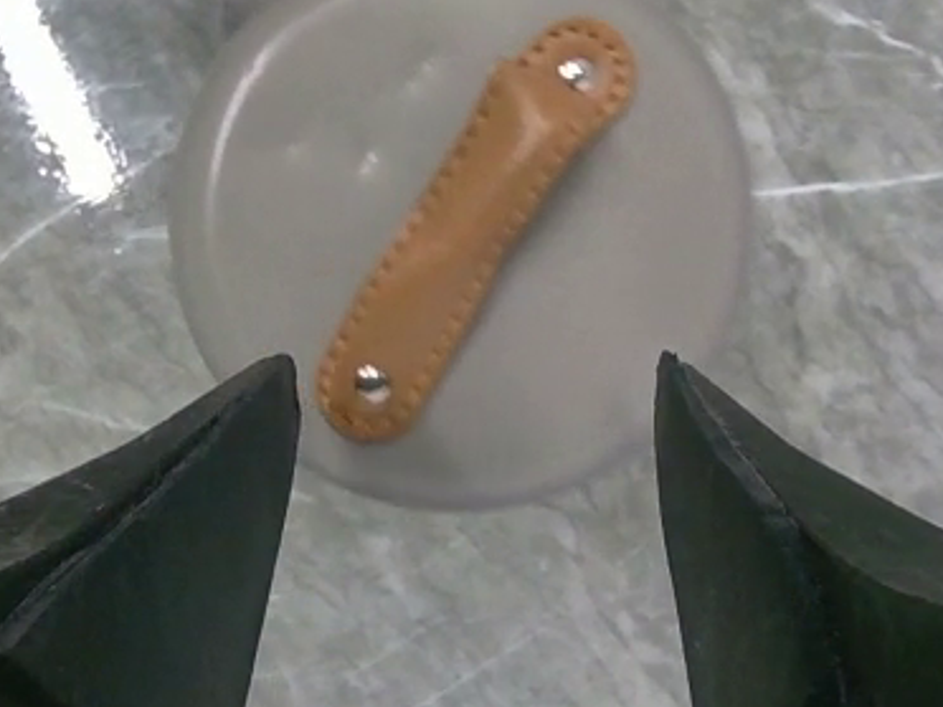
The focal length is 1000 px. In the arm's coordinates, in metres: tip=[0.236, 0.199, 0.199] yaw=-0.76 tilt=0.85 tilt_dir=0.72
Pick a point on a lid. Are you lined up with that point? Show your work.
Lid: pixel (330, 110)
Going straight down, the gripper lands at: (462, 360)
Gap right in the picture: about -0.022 m
Gap up in the picture: about 0.044 m
Picture right, in the arm's axes = (cos(yaw), sin(yaw)) = (cos(-0.76), sin(-0.76)) = (0.725, -0.689)
Picture up, in the arm's axes = (-sin(yaw), cos(yaw)) = (0.689, 0.725)
Move = gap right * picture right + gap up * picture up = -0.022 * (0.725, -0.689) + 0.044 * (0.689, 0.725) = (0.014, 0.047) m
New position = tip + move = (0.236, 0.199) + (0.014, 0.047) = (0.250, 0.246) m
Length of the move = sqrt(0.014^2 + 0.047^2) = 0.049 m
Lined up (within 0.02 m)? 0.049 >= 0.02, so no
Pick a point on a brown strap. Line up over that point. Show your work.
Brown strap: pixel (551, 97)
Going straight down, the gripper lands at: (462, 360)
Gap right in the picture: about 0.015 m
Gap up in the picture: about 0.046 m
Picture right, in the arm's axes = (cos(yaw), sin(yaw)) = (cos(-0.76), sin(-0.76)) = (0.725, -0.689)
Picture up, in the arm's axes = (-sin(yaw), cos(yaw)) = (0.689, 0.725)
Move = gap right * picture right + gap up * picture up = 0.015 * (0.725, -0.689) + 0.046 * (0.689, 0.725) = (0.043, 0.023) m
New position = tip + move = (0.236, 0.199) + (0.043, 0.023) = (0.279, 0.222) m
Length of the move = sqrt(0.043^2 + 0.023^2) = 0.049 m
Lined up to begin with (within 0.02 m)? 0.049 >= 0.02, so no
